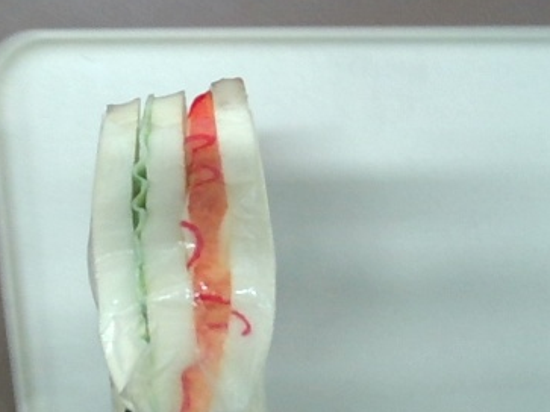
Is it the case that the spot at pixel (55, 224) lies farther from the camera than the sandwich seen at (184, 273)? yes
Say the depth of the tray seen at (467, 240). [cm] roughly 34.6 centimetres
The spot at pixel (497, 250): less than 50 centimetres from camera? yes
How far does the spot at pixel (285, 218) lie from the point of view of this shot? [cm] roughly 33.2 centimetres
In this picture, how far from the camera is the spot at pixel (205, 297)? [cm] roughly 14.7 centimetres
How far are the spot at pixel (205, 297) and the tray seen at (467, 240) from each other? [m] roughly 0.237 metres
